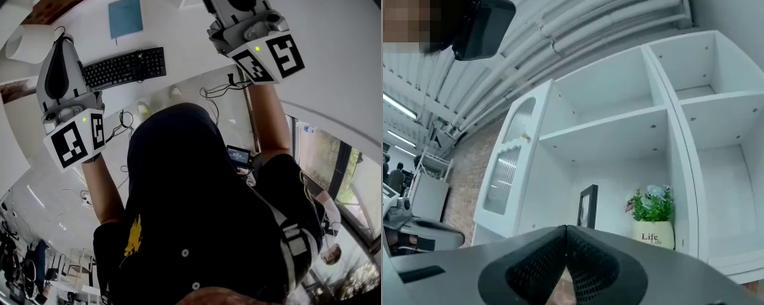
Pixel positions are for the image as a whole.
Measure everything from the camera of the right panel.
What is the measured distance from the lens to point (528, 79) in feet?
4.462

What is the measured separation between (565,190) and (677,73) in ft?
2.182

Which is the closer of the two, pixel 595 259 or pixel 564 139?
pixel 595 259

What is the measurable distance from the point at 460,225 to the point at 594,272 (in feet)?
6.251

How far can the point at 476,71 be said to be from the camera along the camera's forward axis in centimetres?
160.3

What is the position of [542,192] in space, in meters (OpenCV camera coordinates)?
(-0.102, 0.131, 0.440)

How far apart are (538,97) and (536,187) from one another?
38.8 centimetres

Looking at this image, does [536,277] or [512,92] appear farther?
[512,92]

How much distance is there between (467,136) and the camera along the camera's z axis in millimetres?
2661

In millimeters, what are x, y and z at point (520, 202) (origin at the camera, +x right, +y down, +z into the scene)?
(-148, 139, 360)

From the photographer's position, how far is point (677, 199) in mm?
273

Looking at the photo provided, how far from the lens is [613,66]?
499mm

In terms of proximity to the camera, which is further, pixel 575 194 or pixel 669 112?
pixel 575 194

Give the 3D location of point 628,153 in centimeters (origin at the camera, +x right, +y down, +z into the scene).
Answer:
(19.0, 0.2, 46.5)

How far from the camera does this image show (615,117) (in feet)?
1.092

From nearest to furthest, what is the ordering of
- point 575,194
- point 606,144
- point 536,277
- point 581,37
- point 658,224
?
point 536,277 < point 658,224 < point 606,144 < point 575,194 < point 581,37

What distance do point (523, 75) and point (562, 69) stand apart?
41.6cm

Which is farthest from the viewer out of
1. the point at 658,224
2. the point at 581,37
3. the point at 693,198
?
the point at 581,37

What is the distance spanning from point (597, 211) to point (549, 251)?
0.449m

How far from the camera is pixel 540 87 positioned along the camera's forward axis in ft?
2.048

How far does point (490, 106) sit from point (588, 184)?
1839 millimetres

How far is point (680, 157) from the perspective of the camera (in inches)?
8.51

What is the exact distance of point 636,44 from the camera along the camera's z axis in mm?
937
